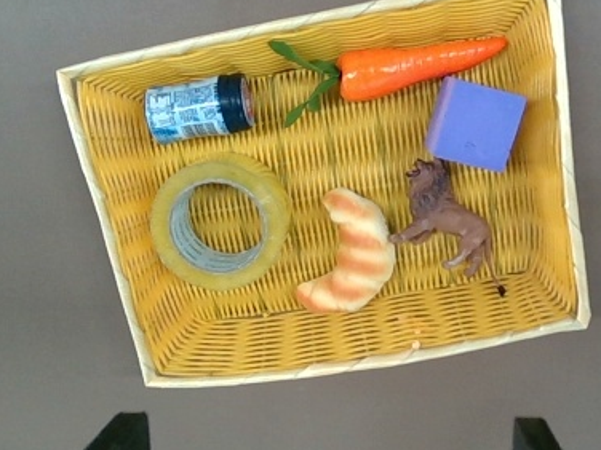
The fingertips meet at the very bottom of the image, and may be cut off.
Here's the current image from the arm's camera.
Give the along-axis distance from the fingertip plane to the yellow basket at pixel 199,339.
Ignoring sideways offset, the yellow basket at pixel 199,339 is ahead of the fingertips along the approach axis by 38.1 cm.
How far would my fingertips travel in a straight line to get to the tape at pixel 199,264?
The Euclidean distance from the gripper fingertips to the tape at pixel 199,264 is 39.1 cm.
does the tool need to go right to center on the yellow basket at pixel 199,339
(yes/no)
No.
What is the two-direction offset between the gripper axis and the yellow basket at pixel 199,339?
In gripper coordinates, pointing the fingers straight at the yellow basket at pixel 199,339 calls for a shift of 14.6 cm to the left and 10.4 cm down.
